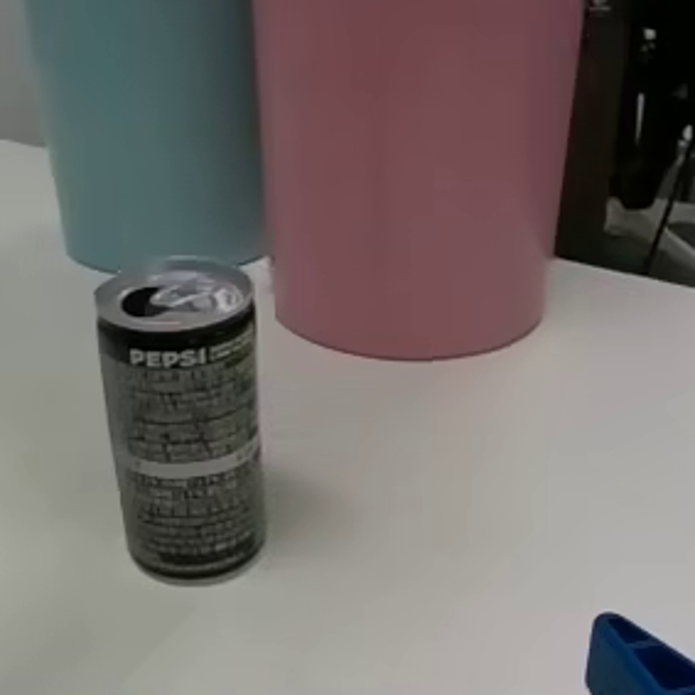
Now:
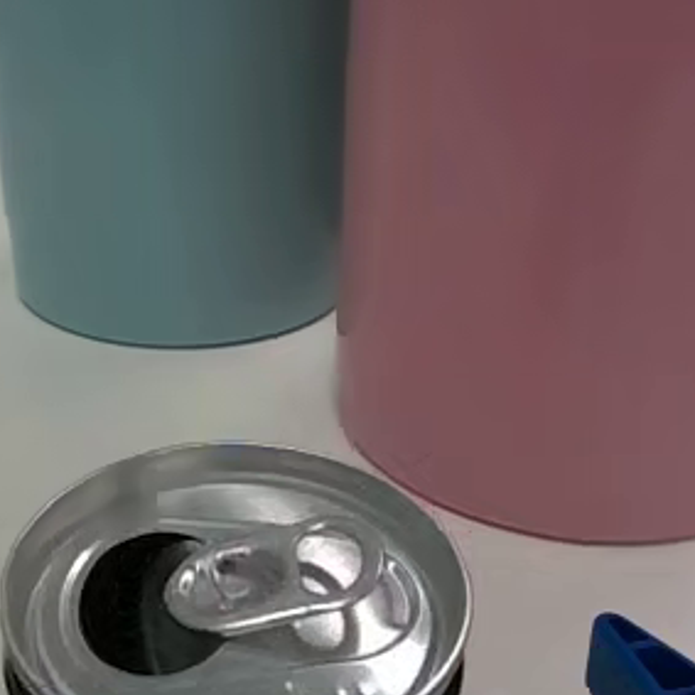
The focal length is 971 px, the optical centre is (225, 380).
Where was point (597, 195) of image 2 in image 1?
[380, 159]
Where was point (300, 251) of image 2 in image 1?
[250, 210]
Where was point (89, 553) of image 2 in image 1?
[126, 291]
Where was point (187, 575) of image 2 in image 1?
[158, 295]
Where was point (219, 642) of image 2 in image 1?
[167, 309]
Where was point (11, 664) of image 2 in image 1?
[99, 317]
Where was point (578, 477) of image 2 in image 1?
[396, 319]
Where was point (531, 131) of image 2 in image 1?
[343, 127]
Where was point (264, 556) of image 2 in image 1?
[185, 287]
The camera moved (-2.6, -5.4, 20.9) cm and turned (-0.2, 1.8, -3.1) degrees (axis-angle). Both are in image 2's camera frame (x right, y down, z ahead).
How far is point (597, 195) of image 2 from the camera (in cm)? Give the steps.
Match in image 1: (380, 159)
Lens distortion: small
Corrected for the turn = (380, 159) rotated by (0.2, -1.8, 3.1) degrees = (361, 164)
Parallax in x = 361 - 597 = -236 px
Pixels from centre = 361 - 225 = 136 px
Depth = (focal length · move right - pixels from centre · move ahead) / parallax = (971 · (-2.6) - 136 · 20.9) / (-236) = (-2524.6 - 2842.4) / (-236) = -5367 / (-236) = 22.7 cm
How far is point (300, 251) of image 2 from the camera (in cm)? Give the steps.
Match in image 1: (250, 210)
Lens distortion: small
Corrected for the turn = (250, 210) rotated by (0.2, -1.8, 3.1) degrees = (229, 207)
Parallax in x = 229 - 300 = -71 px
Pixels from centre = 229 - 225 = 4 px
Depth = (focal length · move right - pixels from centre · move ahead) / parallax = (971 · (-2.6) - 4 · 20.9) / (-71) = (-2524.6 - 83.6) / (-71) = -2608.2 / (-71) = 36.7 cm
